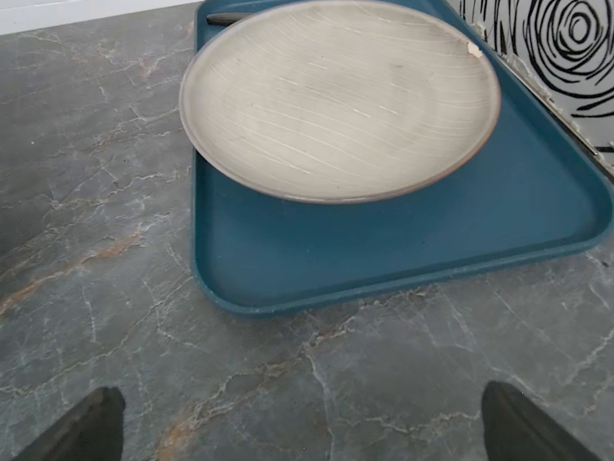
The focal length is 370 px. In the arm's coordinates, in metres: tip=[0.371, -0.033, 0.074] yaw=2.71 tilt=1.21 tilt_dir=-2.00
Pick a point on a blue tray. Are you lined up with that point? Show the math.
Blue tray: at (414, 252)
Going straight down, the gripper lands at: (307, 456)
Gap right in the picture ≈ 0.055 m
Gap up in the picture ≈ 0.082 m
Picture right, in the arm's axes = (cos(yaw), sin(yaw)) = (cos(2.71), sin(2.71)) = (-0.908, 0.418)
Picture up, in the arm's axes = (-sin(yaw), cos(yaw)) = (-0.418, -0.908)
Move = gap right · picture right + gap up · picture up = 0.055 · (-0.908, 0.418) + 0.082 · (-0.418, -0.908) = (-0.084, -0.051) m
New position = tip + move = (0.371, -0.033) + (-0.084, -0.051) = (0.287, -0.084) m
Length of the move = √((-0.084)² + (-0.051)²) = 0.098 m
Lined up (within 0.02 m)? 0.098 ≥ 0.02, so no
